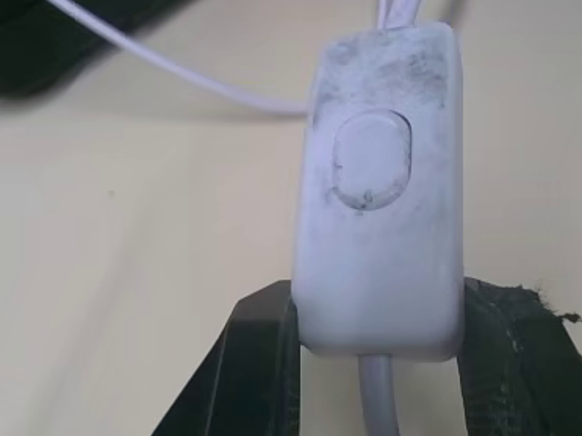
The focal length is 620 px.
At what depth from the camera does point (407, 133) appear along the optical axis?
95mm

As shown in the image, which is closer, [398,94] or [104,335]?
[398,94]

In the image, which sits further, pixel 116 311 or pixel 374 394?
pixel 116 311

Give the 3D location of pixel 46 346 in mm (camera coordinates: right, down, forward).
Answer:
(-63, 33, 162)

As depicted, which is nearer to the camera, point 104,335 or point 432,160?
point 432,160

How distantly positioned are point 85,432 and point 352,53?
10.7cm

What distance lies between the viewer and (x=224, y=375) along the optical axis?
0.074 m

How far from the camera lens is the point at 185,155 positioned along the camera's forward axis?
0.186 metres

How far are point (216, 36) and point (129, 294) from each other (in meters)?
0.097

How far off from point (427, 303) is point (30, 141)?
0.165 metres

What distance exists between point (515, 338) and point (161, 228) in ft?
0.388

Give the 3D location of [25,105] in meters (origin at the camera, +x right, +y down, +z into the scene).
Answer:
(-0.091, -0.039, 0.217)

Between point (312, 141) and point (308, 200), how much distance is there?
1.1 cm

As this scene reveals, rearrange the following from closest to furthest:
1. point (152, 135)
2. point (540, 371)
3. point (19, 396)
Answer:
point (540, 371)
point (19, 396)
point (152, 135)

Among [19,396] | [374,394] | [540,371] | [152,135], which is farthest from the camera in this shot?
[152,135]

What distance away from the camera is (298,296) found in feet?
0.301

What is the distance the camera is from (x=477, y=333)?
0.084 m

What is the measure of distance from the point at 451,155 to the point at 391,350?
0.099ft

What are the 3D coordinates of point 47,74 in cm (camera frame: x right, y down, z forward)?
(-7.8, -4.6, 20.5)

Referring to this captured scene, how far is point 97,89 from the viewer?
0.698ft

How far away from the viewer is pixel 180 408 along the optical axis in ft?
0.235

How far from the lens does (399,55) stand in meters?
0.101

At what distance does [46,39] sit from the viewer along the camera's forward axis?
19.6 cm
